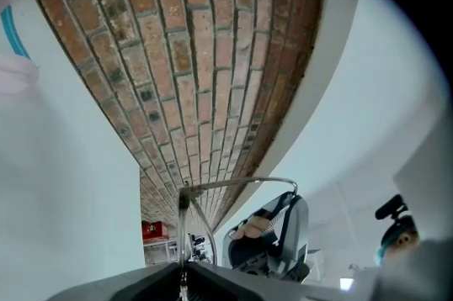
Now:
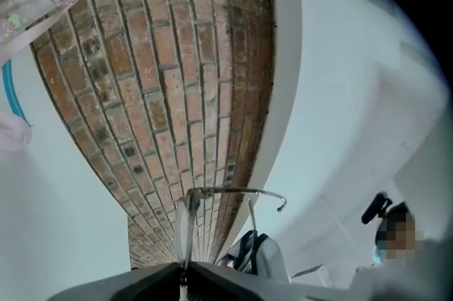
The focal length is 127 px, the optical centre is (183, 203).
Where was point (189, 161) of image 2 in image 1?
[211, 112]
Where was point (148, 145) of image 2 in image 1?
[168, 89]
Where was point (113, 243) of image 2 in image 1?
[124, 193]
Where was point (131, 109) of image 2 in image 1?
[151, 48]
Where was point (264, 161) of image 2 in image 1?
[291, 127]
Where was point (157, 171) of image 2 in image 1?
[175, 120]
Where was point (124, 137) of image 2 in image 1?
[141, 79]
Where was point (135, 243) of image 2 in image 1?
[145, 196]
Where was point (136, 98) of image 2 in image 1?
[158, 37]
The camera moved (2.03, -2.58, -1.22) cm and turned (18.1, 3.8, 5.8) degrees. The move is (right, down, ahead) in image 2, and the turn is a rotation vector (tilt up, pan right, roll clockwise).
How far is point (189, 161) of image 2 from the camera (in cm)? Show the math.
Match in image 1: (211, 112)
Lens distortion: too large to triangulate
Estimated depth ≈ 50.2 cm
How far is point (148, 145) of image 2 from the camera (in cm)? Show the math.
Match in image 1: (168, 89)
Lens distortion: too large to triangulate
Estimated depth ≈ 39.7 cm
